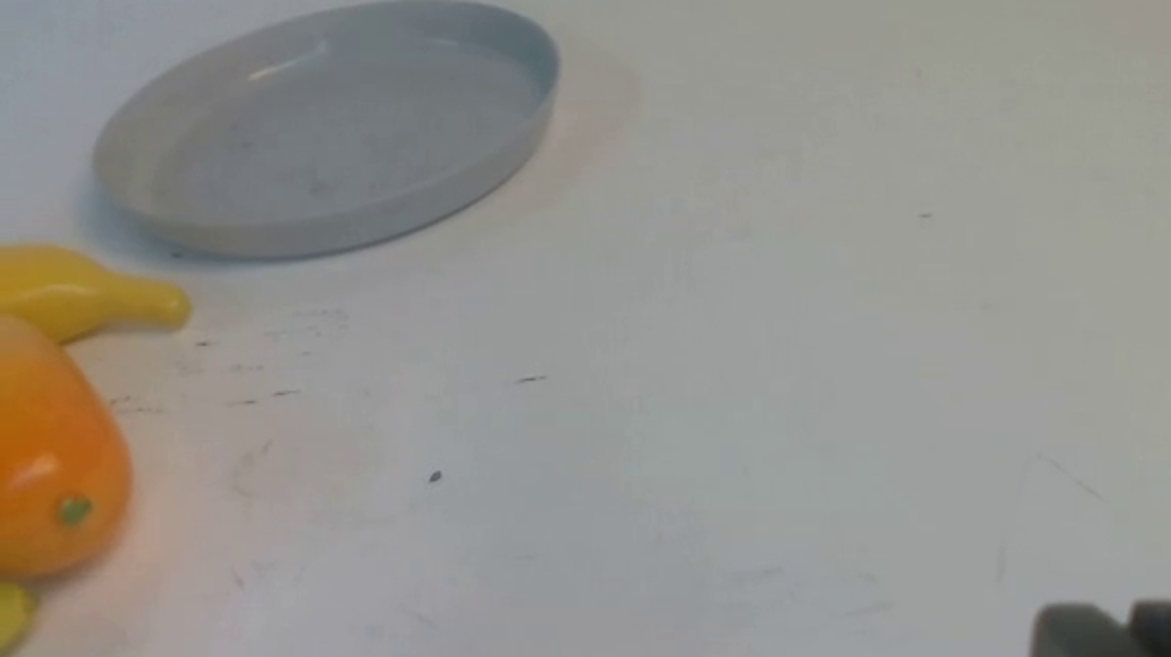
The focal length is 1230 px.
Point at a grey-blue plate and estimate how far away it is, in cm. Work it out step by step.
Position in the image: (330, 125)
Opposite edges: (97, 182), (557, 83)
Size in the image = √((557 − 97)² + (182 − 83)²) = 471 px
Physical size ≈ 17.6 cm
Depth = focal length × physical size ÷ size in the image = 1230 × 17.6 ÷ 471 = 46.0 cm
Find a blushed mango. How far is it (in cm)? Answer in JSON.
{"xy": [52, 475], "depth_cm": 29.5}
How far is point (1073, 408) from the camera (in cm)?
33.4
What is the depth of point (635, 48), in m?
0.53
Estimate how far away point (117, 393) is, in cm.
37.9
